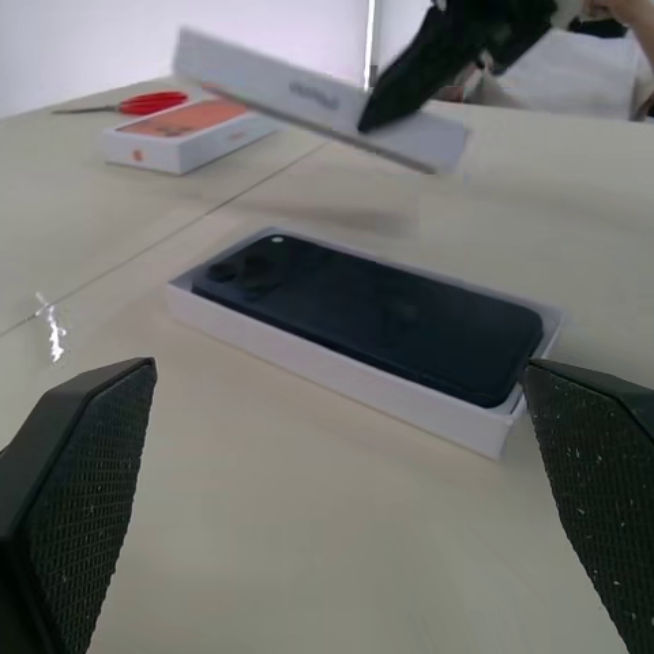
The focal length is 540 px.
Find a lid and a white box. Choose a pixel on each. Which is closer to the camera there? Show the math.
Lid: pixel (322, 102), depth ≈ 29.2 cm
White box: pixel (331, 368), depth ≈ 22.8 cm
Comparison: 22.8 < 29.2
Answer: white box
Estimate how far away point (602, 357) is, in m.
0.25
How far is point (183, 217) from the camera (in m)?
0.39
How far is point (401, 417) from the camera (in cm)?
21.5
